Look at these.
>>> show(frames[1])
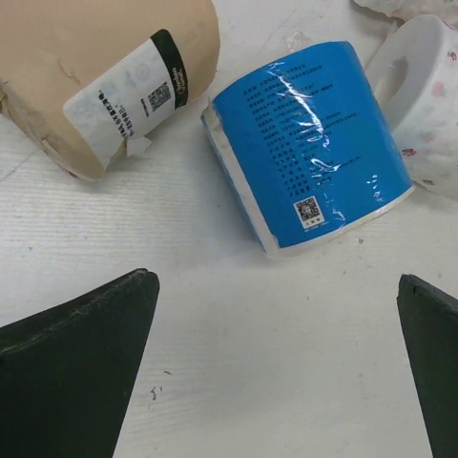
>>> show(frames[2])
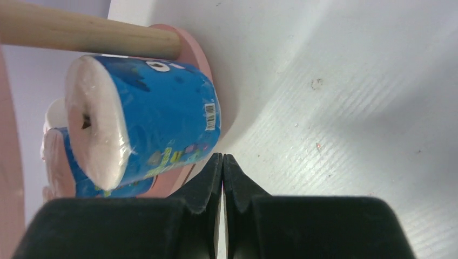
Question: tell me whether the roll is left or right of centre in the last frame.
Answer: left

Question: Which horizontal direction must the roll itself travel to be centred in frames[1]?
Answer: left

